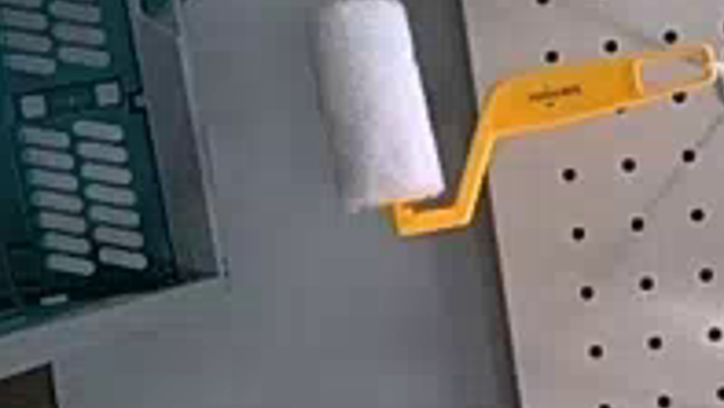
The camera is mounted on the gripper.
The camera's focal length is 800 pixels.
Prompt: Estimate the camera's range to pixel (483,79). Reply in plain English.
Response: Seen from the camera, pixel (483,79) lies at a depth of 15.5 inches.

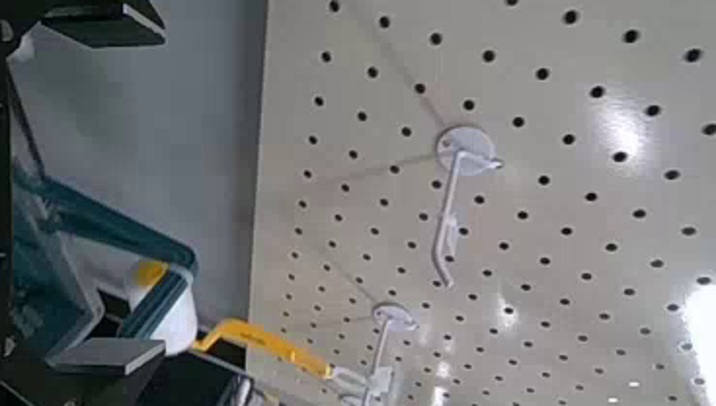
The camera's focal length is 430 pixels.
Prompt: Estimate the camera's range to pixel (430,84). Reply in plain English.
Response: Seen from the camera, pixel (430,84) lies at a depth of 9.3 inches.

